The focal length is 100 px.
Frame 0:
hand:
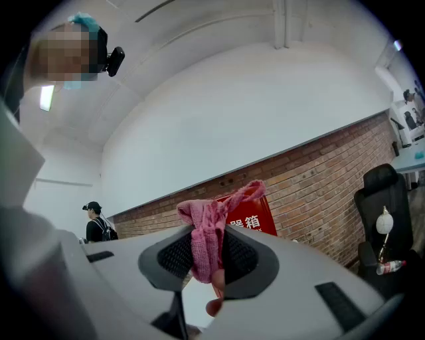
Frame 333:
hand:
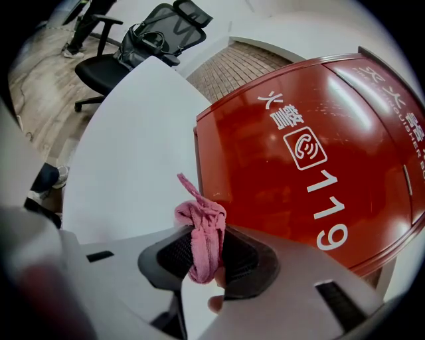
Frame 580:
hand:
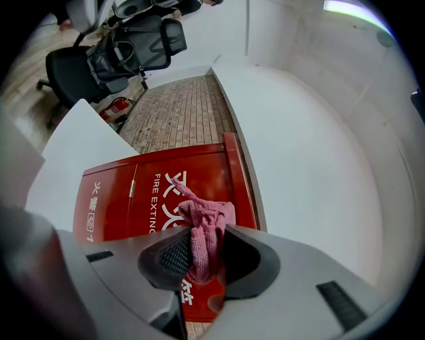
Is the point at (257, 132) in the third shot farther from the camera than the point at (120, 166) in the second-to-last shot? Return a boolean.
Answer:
True
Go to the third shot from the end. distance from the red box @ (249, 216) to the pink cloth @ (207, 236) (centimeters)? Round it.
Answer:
30 centimetres
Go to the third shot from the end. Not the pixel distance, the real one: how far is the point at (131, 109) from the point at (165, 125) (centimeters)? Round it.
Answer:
125 centimetres
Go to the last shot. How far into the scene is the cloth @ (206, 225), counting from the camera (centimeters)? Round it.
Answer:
9 centimetres
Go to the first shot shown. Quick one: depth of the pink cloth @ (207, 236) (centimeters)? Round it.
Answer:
9 centimetres
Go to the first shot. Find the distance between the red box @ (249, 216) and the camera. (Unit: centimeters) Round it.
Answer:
33 centimetres
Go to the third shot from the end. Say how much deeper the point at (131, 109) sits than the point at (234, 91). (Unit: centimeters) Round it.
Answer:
63 centimetres
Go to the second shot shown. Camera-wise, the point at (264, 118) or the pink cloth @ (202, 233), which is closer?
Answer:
The pink cloth @ (202, 233)
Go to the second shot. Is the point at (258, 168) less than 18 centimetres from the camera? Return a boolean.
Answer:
True
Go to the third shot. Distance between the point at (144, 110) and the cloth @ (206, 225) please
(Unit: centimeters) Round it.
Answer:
167 centimetres
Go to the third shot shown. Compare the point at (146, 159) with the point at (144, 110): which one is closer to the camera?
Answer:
The point at (146, 159)
